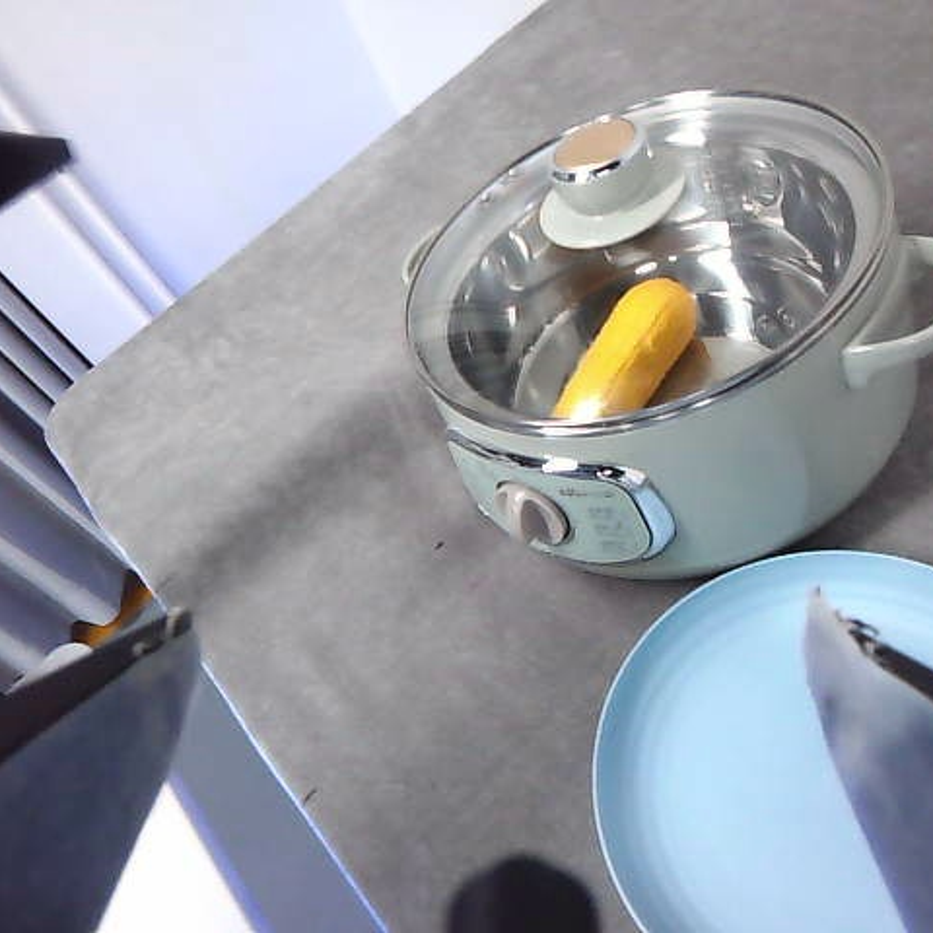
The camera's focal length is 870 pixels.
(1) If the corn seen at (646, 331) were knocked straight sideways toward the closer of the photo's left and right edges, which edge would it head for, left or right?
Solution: right
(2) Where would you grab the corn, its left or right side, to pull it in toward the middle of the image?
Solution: left
